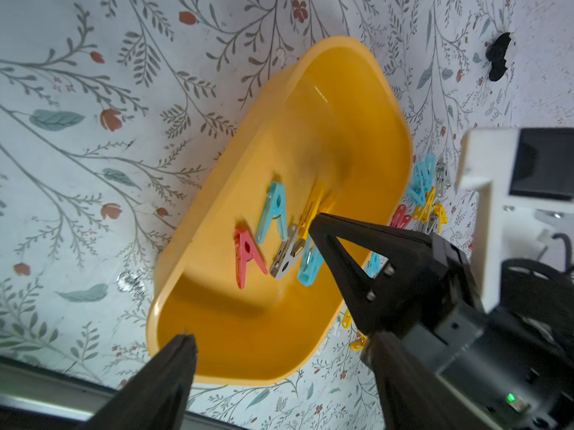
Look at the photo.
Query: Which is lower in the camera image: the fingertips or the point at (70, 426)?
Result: the point at (70, 426)
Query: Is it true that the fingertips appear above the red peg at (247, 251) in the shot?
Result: no
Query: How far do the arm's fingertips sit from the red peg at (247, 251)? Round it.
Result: 13 cm
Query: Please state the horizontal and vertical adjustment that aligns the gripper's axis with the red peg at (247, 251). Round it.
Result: left: 4 cm / down: 4 cm
